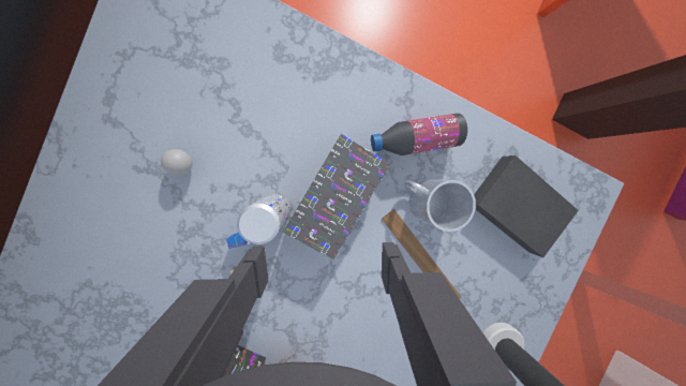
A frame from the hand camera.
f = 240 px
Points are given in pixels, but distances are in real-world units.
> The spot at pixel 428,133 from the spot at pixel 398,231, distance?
19 centimeters
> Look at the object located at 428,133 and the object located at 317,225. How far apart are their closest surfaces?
1 centimeter
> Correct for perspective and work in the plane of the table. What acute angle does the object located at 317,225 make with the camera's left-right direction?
59 deg
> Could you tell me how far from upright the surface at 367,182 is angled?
90 deg
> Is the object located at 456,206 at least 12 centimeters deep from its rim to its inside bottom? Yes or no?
no
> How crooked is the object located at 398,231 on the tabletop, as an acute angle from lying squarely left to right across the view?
52 deg
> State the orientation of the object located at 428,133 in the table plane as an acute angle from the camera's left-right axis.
9 deg
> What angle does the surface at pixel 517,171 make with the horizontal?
0 deg
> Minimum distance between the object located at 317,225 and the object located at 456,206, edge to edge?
5 centimeters
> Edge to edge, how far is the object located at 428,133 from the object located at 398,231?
10 centimeters
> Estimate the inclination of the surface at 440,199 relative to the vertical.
90 deg
